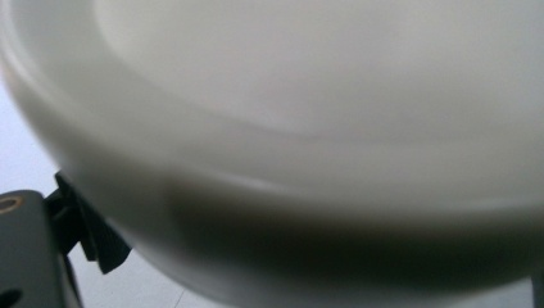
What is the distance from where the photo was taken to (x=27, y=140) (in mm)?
224

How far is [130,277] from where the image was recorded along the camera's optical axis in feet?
0.561

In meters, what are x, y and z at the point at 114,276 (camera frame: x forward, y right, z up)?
(0.171, -0.097, -0.076)

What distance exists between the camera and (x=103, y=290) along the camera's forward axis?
16.6cm

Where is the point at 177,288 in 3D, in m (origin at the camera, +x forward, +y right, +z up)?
(0.169, -0.058, -0.082)

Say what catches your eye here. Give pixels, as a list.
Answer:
- blurred jar (308, 128)

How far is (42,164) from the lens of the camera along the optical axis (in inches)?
8.36

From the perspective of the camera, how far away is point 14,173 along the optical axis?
20.6 centimetres

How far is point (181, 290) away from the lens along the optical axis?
168 millimetres

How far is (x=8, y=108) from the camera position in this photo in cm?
24.1

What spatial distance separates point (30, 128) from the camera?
22.9 centimetres
